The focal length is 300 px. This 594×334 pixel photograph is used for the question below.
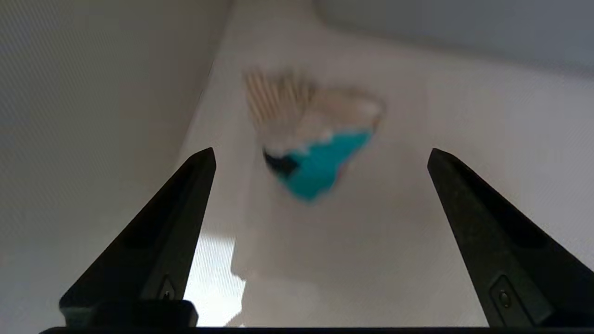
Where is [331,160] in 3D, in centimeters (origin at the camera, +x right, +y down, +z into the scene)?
(2.4, -0.7, 20.9)

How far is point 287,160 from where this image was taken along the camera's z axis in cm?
21.2

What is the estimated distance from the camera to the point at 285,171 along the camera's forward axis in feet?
0.689

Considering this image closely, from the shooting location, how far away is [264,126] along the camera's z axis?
0.226 metres

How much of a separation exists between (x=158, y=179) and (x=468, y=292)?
218mm

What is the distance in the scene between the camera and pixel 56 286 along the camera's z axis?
150mm

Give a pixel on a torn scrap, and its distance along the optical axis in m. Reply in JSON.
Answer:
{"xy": [316, 138], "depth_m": 0.215}

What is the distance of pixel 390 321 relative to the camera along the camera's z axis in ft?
0.554

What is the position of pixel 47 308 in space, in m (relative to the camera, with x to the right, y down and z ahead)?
(-0.122, 0.067, 0.145)

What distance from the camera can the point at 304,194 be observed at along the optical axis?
0.667 feet

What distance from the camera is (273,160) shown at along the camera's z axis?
0.703 ft

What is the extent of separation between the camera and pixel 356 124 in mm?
217
